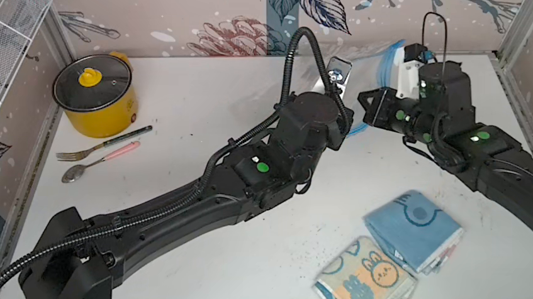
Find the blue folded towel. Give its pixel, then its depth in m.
(414, 228), 0.904 m
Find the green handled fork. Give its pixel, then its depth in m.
(63, 157), 1.029 m
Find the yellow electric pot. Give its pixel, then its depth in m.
(95, 92), 1.090 m
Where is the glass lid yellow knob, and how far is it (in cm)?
(94, 81), 99.6 cm
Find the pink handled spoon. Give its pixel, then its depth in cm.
(76, 171), 101.5 cm
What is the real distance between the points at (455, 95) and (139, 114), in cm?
75.8
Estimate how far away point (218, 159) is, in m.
0.571
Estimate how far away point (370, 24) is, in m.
1.207
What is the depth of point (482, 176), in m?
0.571
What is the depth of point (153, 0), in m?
1.129
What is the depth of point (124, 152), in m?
1.034
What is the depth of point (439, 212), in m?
0.918
